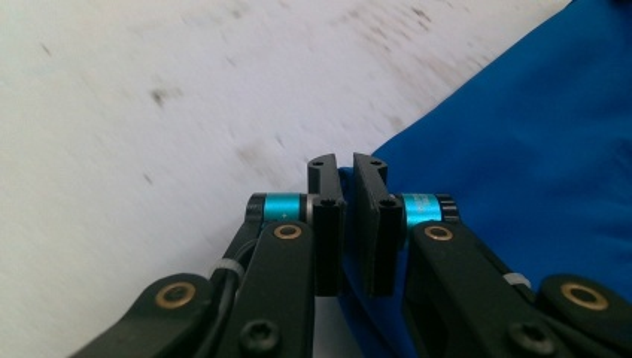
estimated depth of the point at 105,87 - 14.5 cm
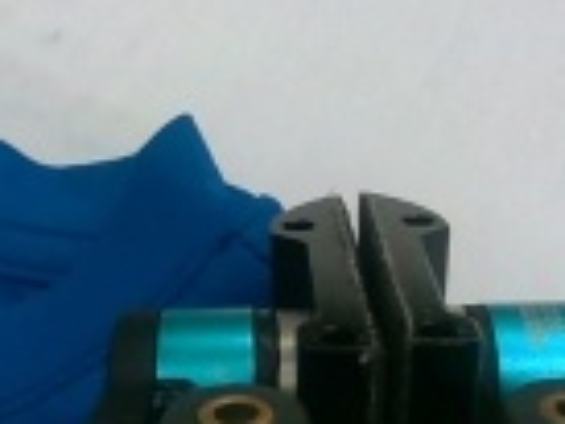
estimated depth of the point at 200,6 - 19.9 cm
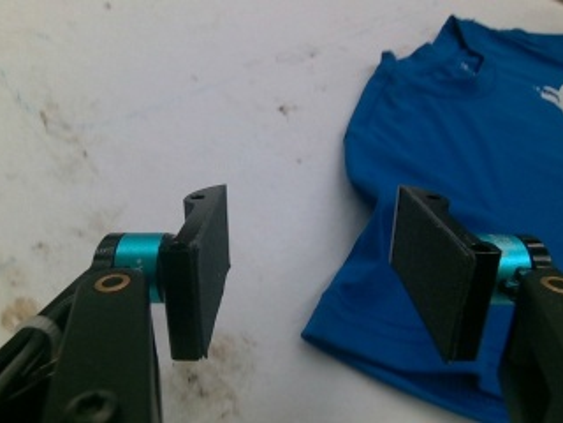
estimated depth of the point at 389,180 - 20.4 cm
